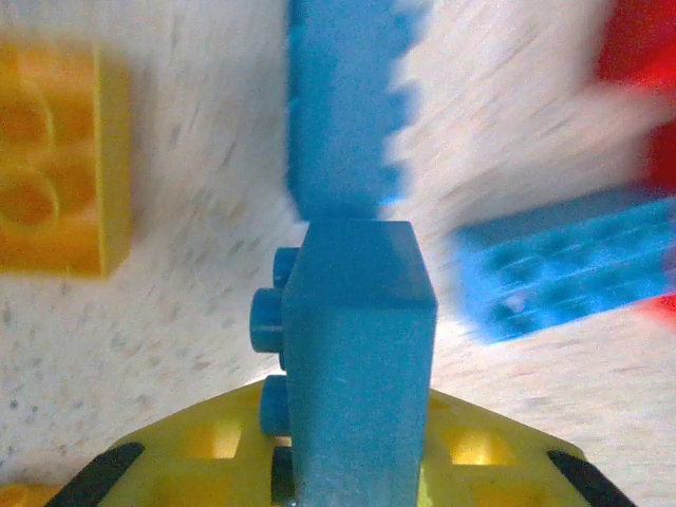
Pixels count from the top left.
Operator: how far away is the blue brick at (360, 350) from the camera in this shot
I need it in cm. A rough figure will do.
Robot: ~5 centimetres
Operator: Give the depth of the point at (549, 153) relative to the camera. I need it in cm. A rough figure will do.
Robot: ~12 centimetres
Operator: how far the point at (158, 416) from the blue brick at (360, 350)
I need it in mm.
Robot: ~104 millimetres
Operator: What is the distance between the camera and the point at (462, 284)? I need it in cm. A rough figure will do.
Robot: ~13 centimetres
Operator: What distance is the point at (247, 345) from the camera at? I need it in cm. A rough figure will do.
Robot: ~13 centimetres
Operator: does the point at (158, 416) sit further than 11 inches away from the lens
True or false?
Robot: false
